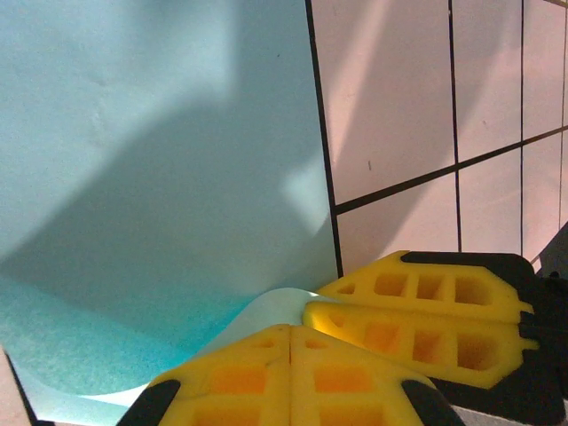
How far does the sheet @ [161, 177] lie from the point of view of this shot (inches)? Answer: 3.6 in.
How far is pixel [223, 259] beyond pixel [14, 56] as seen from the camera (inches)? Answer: 1.4 in.
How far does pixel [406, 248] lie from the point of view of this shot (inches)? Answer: 6.6 in.
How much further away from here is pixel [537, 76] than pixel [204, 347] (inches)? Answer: 6.3 in.
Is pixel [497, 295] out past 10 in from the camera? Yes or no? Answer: No.
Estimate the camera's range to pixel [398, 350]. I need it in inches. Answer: 3.8 in.
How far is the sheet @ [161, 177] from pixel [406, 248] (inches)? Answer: 4.8 in.
